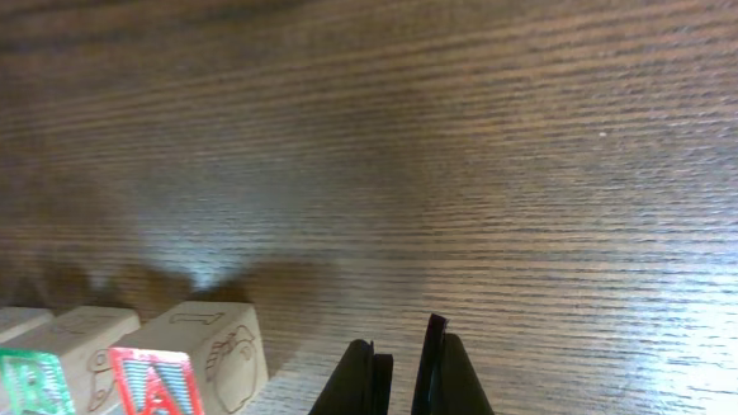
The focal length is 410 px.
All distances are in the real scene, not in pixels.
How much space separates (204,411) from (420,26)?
11.8cm

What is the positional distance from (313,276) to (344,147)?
41 millimetres

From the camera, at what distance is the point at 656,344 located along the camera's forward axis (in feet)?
0.327

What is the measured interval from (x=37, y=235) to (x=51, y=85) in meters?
0.061

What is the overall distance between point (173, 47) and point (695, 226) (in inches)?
5.85

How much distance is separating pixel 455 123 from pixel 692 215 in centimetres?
5.8

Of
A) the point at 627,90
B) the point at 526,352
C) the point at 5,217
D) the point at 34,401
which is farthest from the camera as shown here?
the point at 5,217

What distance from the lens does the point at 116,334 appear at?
0.147m

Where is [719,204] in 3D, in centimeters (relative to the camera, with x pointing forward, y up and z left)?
(8.9, 0.1, -7.8)

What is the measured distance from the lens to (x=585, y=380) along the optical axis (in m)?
0.108

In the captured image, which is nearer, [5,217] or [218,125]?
[218,125]

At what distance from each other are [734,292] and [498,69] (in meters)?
0.075

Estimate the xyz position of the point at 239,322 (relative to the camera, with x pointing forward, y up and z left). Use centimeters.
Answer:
(13.0, -3.7, 4.1)

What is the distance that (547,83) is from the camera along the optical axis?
96 millimetres

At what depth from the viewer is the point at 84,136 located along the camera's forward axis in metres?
0.146

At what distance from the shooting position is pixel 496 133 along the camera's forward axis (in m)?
0.101

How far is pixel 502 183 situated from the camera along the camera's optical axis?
10.4cm

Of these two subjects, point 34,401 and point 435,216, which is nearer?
point 435,216

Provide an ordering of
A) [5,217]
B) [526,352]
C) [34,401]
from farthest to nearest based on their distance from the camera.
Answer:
[5,217]
[34,401]
[526,352]

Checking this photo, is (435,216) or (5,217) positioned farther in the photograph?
(5,217)

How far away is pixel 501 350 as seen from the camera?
11.3cm

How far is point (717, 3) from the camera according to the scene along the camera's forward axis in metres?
0.083

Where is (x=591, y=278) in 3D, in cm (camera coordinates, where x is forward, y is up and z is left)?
(10.1, -1.8, -5.6)
